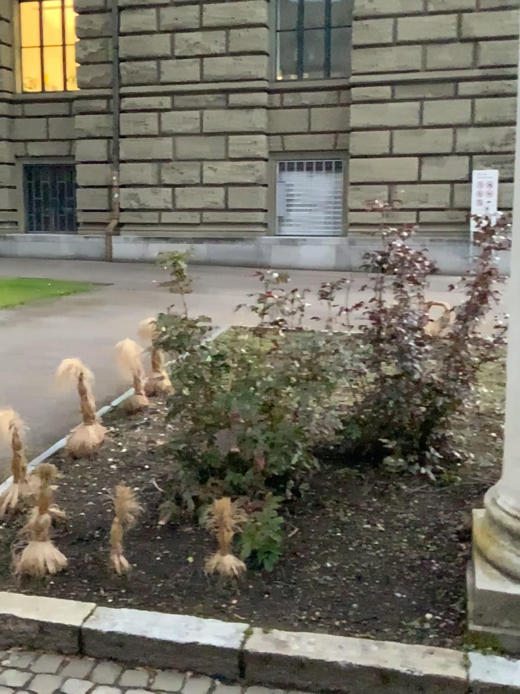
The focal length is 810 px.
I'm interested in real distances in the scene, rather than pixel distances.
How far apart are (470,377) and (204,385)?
1368 millimetres

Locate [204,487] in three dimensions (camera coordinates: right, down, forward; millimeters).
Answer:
(-248, 620, 3587)

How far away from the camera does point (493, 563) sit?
2.73 metres

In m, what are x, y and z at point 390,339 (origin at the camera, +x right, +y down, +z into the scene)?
(0.63, -0.04, 3.93)

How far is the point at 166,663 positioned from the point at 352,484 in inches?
54.9

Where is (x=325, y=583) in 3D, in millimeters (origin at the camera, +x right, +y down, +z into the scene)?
(239, 861, 3019)

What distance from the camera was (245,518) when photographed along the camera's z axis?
336cm

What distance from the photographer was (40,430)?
495 cm

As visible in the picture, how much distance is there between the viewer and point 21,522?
135 inches

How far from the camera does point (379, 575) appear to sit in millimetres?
3059

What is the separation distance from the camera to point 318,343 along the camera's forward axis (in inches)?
136

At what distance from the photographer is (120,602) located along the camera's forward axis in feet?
9.57

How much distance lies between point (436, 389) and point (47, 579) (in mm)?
1953

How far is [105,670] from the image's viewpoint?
2659 millimetres

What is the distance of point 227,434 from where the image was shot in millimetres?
3415
